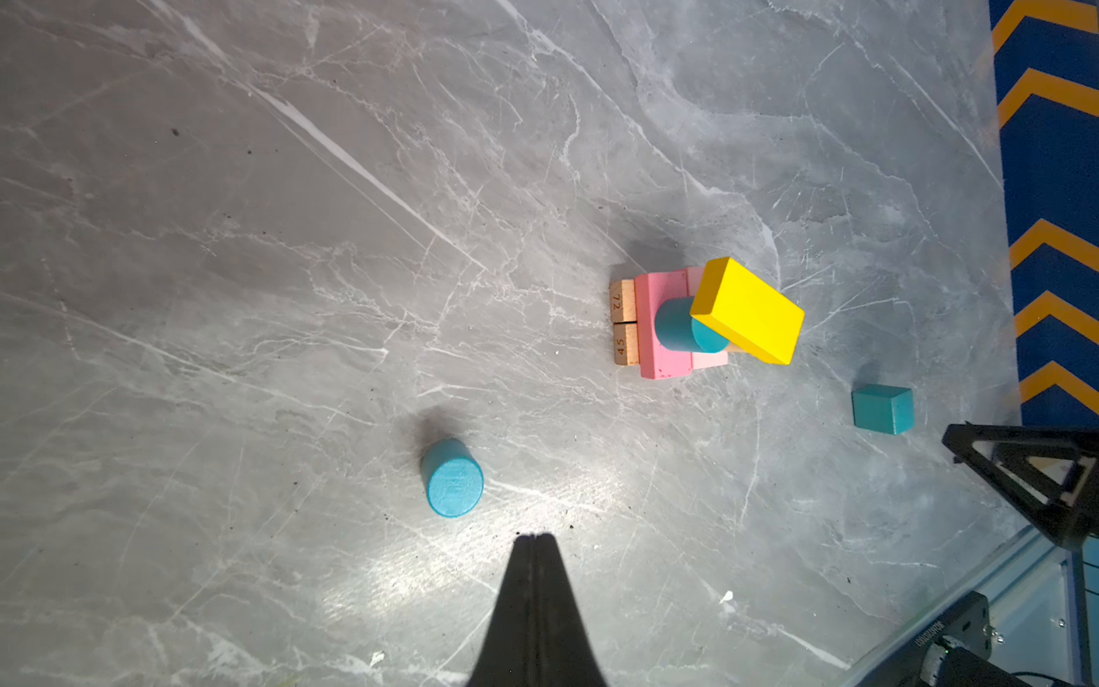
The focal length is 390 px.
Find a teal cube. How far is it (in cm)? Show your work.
Pixel: (883, 404)
Endpoints: (883, 385), (883, 432)
Size in the image = 432 - 385 = 47 px
Physical size: about 3.8 cm
Distance = focal length * physical size / size in the image = 390 * 3.8 / 47 = 31.5 cm
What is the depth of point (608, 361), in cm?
25.4
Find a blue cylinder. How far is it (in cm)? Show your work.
Pixel: (681, 332)
Endpoints: (663, 304), (703, 352)
Size in the image = sqrt((703 - 663)^2 + (352 - 304)^2) = 62 px
Physical size: about 3.6 cm
Distance = focal length * physical size / size in the image = 390 * 3.6 / 62 = 22.6 cm
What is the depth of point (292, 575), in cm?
19.2
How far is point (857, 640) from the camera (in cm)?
35.1
